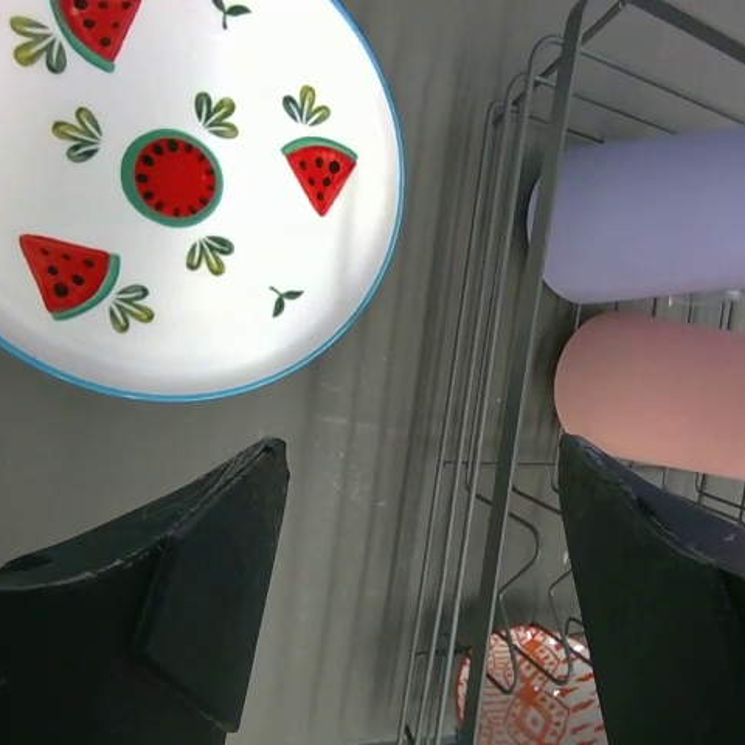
**If the robot picked up the pink cup at (685, 396), which horizontal direction would it need to carry it to reach the white plate at (188, 270)?
A. right
B. left**
B

**Toward the pink cup at (685, 396) in the image: is the white plate at (188, 270) moved up or down?
A. up
B. down**
B

**would the gripper's fingertips end up beyond the white plate at (188, 270) after going 0.21 meters forward?
A. Yes
B. No**
A

